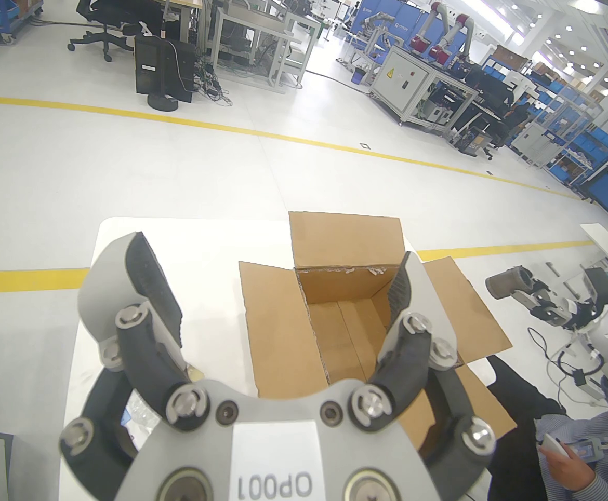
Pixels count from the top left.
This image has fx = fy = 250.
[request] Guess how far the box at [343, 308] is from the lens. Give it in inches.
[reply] About 25.6 inches.
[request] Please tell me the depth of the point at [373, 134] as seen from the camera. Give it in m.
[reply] About 3.388 metres.
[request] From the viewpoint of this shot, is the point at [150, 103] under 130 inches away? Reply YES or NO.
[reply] YES.
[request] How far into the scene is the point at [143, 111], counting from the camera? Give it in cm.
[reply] About 184.6 centimetres.
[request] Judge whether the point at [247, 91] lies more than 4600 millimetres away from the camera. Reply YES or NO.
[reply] NO.
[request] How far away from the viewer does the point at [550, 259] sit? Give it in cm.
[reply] About 308.8 centimetres.
